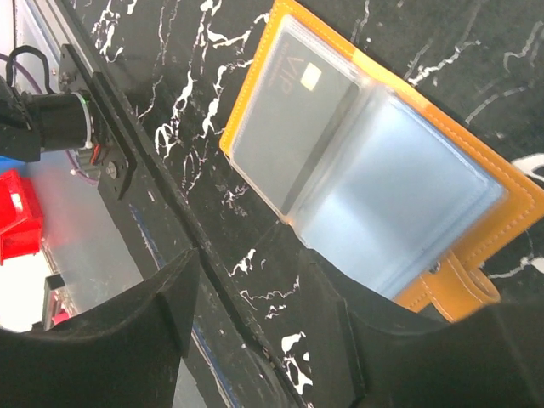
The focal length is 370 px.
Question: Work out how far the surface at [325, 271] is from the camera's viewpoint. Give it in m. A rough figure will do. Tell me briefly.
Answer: 0.11 metres.

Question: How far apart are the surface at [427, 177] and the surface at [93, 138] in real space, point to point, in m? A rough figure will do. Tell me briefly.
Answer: Close to 0.37 metres.

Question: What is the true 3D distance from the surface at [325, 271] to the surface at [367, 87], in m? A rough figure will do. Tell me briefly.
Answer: About 0.09 metres.

